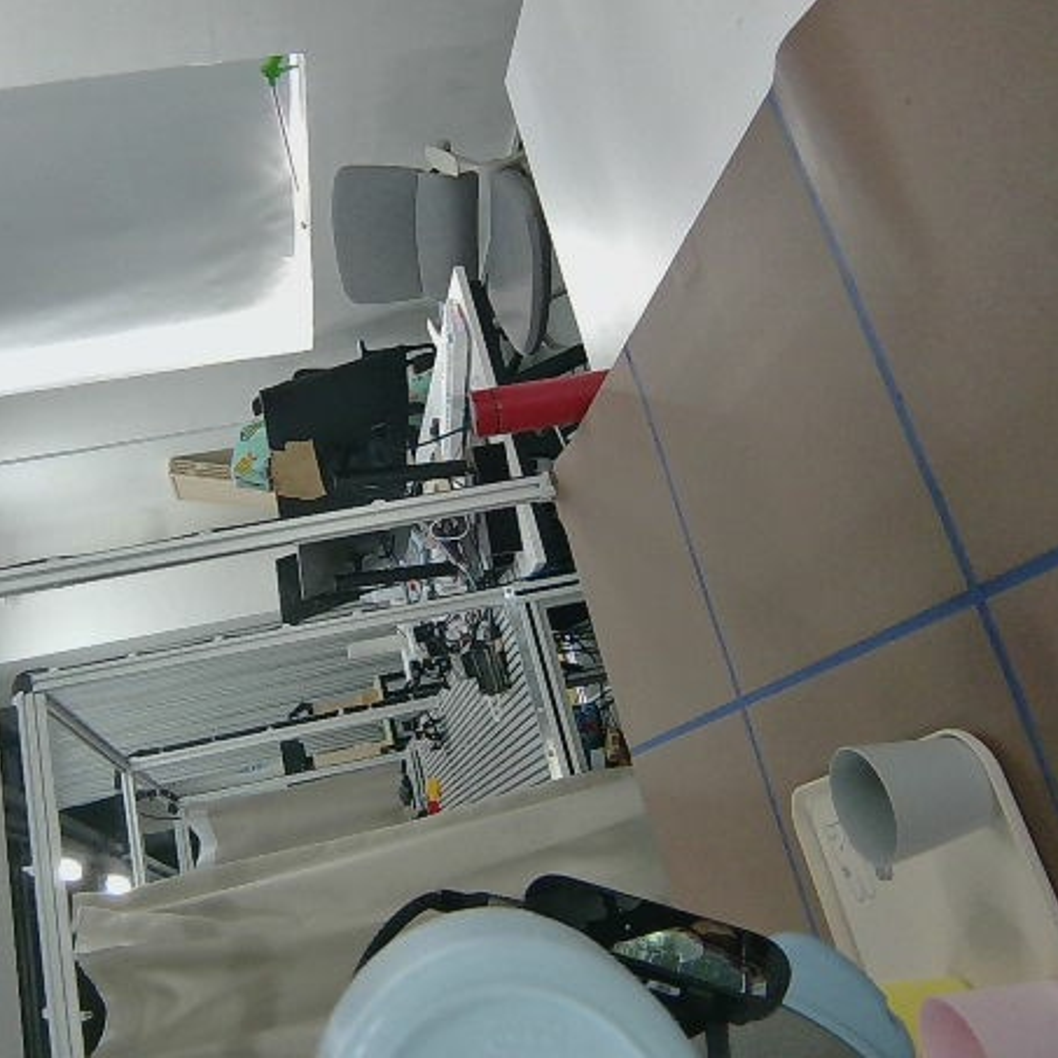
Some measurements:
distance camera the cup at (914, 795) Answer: Somewhere near 66.6 cm.
